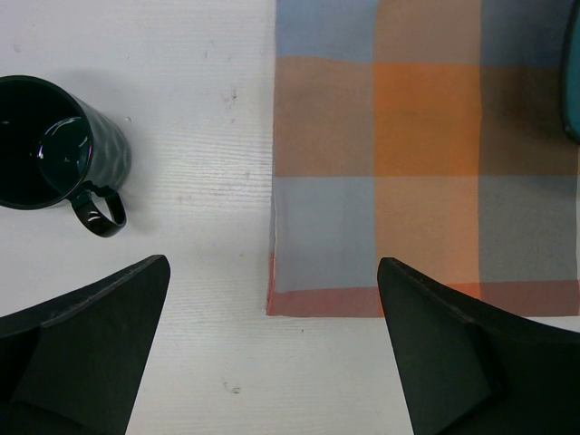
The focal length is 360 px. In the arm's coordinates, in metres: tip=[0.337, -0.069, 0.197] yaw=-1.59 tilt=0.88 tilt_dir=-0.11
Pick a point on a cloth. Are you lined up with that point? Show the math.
Cloth: pixel (423, 153)
Spot straight below the gripper: (260, 239)
Offset right in the picture ≈ 0.153 m
Offset up in the picture ≈ 0.082 m
Picture right, in the arm's axes = (cos(yaw), sin(yaw)) = (cos(-1.59), sin(-1.59)) = (-0.019, -1.000)
Picture up, in the arm's axes = (-sin(yaw), cos(yaw)) = (1.000, -0.019)
Move = offset right × picture right + offset up × picture up = 0.153 × (-0.019, -1.000) + 0.082 × (1.000, -0.019) = (0.079, -0.155) m
New position = tip + move = (0.337, -0.069) + (0.079, -0.155) = (0.416, -0.224) m
Length of the move = √(0.079² + (-0.155)²) = 0.174 m
Lined up (within 0.02 m)? 0.174 ≥ 0.02, so no
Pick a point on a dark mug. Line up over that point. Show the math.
Dark mug: pixel (63, 151)
Spot straight below the gripper: (260, 239)
Offset right in the picture ≈ -0.172 m
Offset up in the picture ≈ 0.078 m
Picture right, in the arm's axes = (cos(yaw), sin(yaw)) = (cos(-1.59), sin(-1.59)) = (-0.019, -1.000)
Picture up, in the arm's axes = (-sin(yaw), cos(yaw)) = (1.000, -0.019)
Move = offset right × picture right + offset up × picture up = -0.172 × (-0.019, -1.000) + 0.078 × (1.000, -0.019) = (0.081, 0.171) m
New position = tip + move = (0.337, -0.069) + (0.081, 0.171) = (0.418, 0.102) m
Length of the move = √(0.081² + 0.171²) = 0.189 m
Lined up before moving (within 0.02 m)? 0.189 ≥ 0.02, so no
